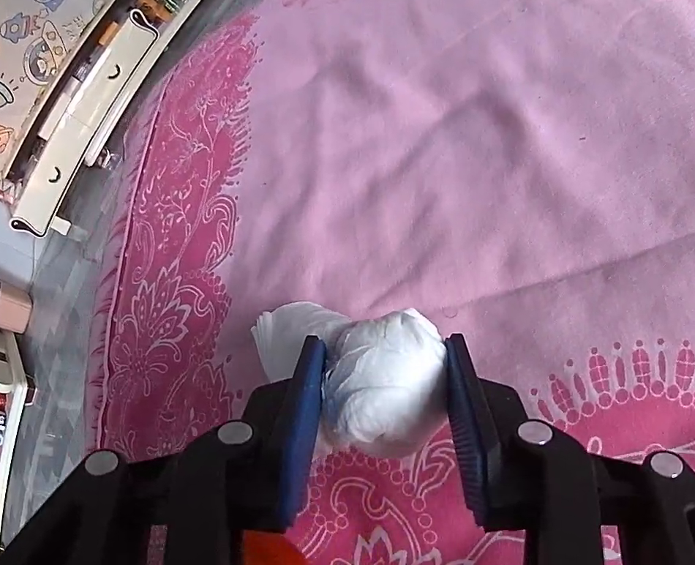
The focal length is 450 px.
- What is the Euclidean distance between point (573,345) and point (91,233)? Answer in metres. A rough figure will do. Tell me briefly.
- Roughly 2.16 meters.
- Of point (91,233) and point (305,214), which sits deeper in the scene? Answer in a sentence.
- That's point (91,233).
- What's the straight distance from point (623,509) over to point (139,121)? Answer in metres. A rough figure will do. Tell me briefly.
- Roughly 0.46 meters in a straight line.
- which is deeper point (279,193) or point (333,413)
Answer in a sentence.
- Point (279,193) is the more distant one.
- From where the camera is, is point (623,509) the more distant one compared to point (139,121)?
- no
